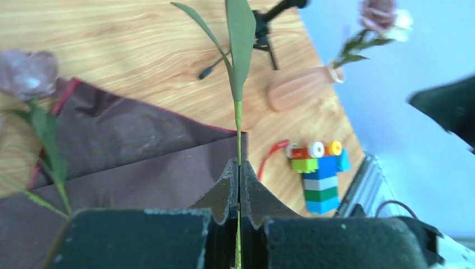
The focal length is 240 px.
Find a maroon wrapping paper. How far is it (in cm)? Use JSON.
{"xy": [119, 179], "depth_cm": 23.3}
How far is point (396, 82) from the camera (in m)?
0.60
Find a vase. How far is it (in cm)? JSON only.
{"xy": [292, 89], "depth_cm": 39.6}
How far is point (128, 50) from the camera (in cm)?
29.1
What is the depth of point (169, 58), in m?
0.33
